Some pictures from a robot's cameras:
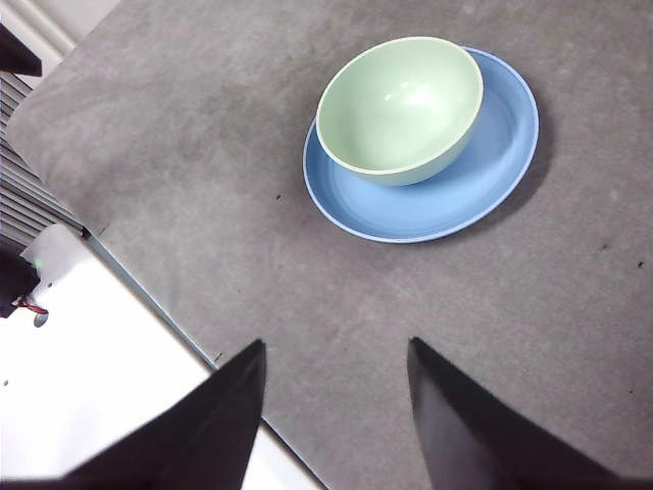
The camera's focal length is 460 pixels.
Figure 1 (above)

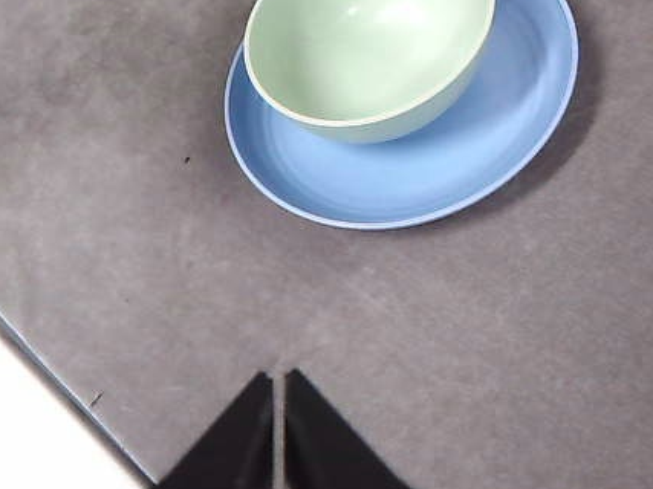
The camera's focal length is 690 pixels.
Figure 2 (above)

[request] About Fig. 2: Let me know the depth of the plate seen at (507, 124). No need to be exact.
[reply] 38 centimeters
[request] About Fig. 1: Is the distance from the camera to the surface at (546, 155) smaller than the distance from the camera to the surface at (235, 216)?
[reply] yes
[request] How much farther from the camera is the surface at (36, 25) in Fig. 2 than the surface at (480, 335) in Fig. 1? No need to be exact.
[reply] 20 centimeters
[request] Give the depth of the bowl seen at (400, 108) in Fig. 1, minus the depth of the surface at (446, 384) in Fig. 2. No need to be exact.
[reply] 8 centimeters
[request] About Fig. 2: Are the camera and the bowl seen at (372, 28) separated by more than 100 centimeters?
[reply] no
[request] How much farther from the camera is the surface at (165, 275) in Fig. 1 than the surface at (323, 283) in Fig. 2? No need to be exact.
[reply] 7 centimeters
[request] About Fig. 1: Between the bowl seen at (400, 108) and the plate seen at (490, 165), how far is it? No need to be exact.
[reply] 10 centimeters
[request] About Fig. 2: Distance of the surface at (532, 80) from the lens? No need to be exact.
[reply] 39 centimeters
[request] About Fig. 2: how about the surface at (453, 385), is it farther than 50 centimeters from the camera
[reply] no
